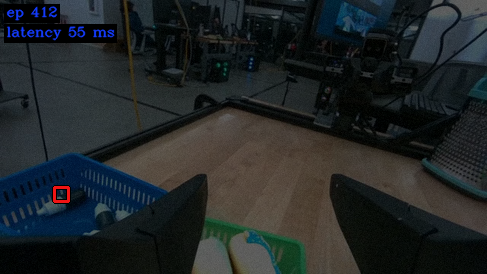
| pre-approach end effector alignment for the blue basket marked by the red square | Left: 9.3 inches, down: 4.3 inches. |
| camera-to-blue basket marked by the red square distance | 11.8 inches. |
